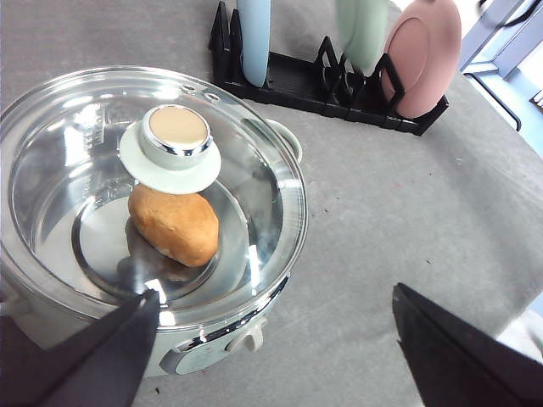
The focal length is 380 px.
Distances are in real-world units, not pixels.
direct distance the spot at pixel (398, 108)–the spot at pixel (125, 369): 669 millimeters
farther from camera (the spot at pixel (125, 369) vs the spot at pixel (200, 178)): The spot at pixel (200, 178)
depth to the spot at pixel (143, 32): 619 millimeters
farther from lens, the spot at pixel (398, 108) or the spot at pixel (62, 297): The spot at pixel (398, 108)
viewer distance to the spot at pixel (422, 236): 591 millimeters
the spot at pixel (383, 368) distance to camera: 441 millimeters
